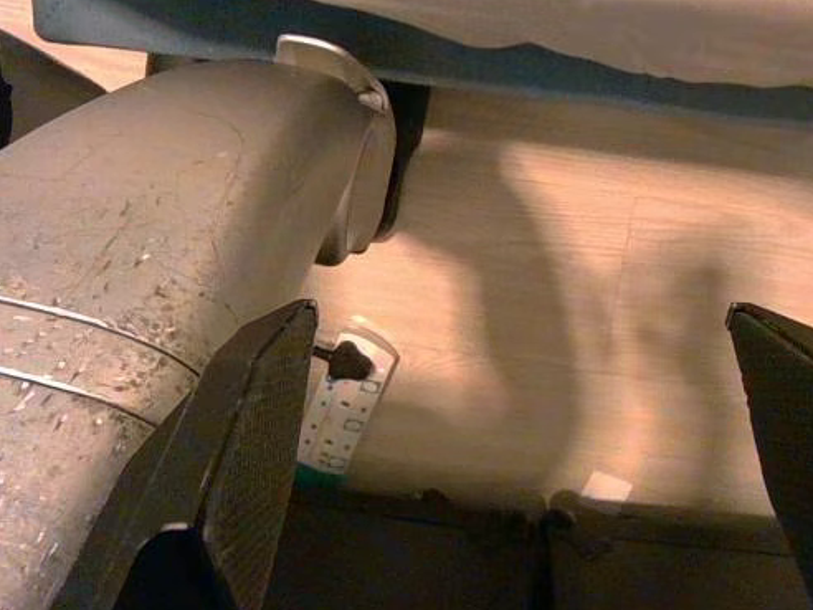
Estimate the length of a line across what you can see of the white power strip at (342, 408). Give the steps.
True span: about 15.5 cm
Edges: (315, 471), (375, 332)
Span in pixels = sqrt((375 - 315)^2 + (471 - 332)^2) = 151 px
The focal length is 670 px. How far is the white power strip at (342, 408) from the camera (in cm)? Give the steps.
Depth = focal length * true span / span in pixels = 670 * 15.5 / 151 = 68.8 cm
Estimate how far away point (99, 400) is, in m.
0.10
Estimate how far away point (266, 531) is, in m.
0.08
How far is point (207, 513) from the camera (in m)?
0.07
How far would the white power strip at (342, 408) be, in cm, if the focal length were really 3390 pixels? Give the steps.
Depth = focal length * true span / span in pixels = 3390 * 15.5 / 151 = 348.0 cm
